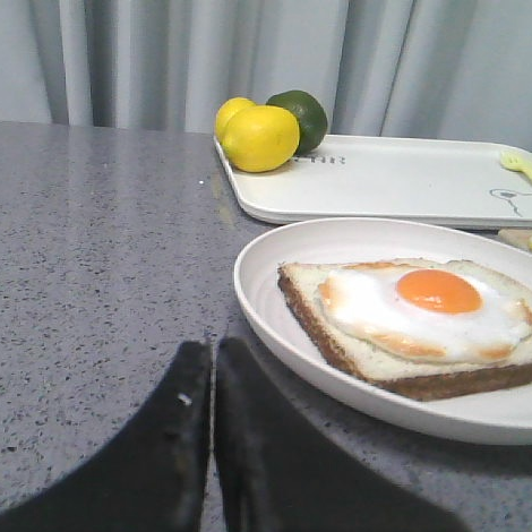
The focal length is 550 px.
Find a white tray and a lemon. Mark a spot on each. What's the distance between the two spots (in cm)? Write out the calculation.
White tray: pixel (435, 181), depth ≈ 56.0 cm
Lemon: pixel (259, 140), depth ≈ 51.1 cm
Gap in the image plane ≈ 18.3 cm
Depth gap = 56.0 - 51.1 = 4.9 cm
Total distance = √(gap in the image plane² + depth gap²) = √(18.3² + 4.9²) = 18.9 cm
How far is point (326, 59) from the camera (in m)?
0.668
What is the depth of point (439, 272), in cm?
29.6
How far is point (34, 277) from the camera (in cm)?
32.5
